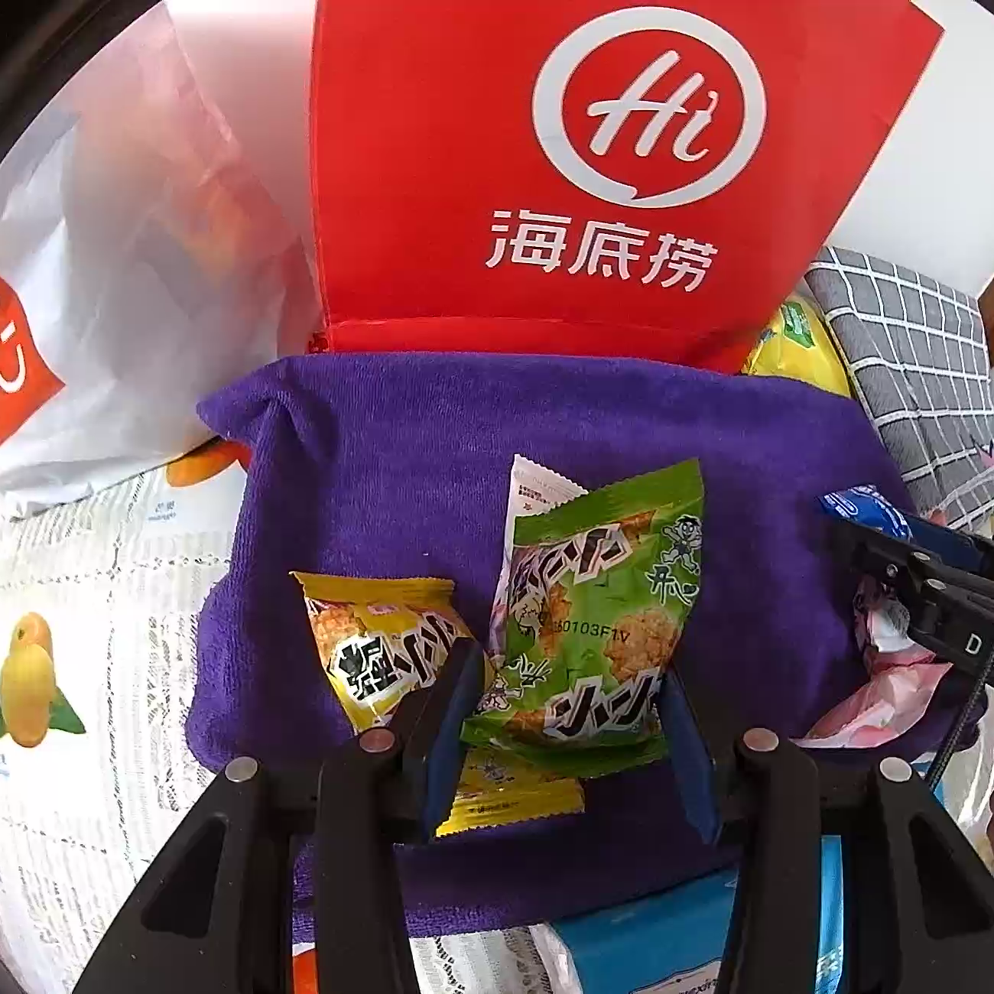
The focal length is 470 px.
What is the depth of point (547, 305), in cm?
18.4
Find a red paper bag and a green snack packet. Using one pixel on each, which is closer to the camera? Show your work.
Red paper bag: pixel (573, 177), depth ≈ 13.0 cm
Green snack packet: pixel (602, 592), depth ≈ 10.4 cm
Compare the depths: 10.4 < 13.0
Answer: green snack packet
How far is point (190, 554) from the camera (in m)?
0.15
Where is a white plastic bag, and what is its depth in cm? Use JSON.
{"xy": [203, 294], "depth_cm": 11.8}
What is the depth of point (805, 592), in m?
0.21
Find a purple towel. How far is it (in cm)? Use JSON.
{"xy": [381, 460], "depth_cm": 18.7}
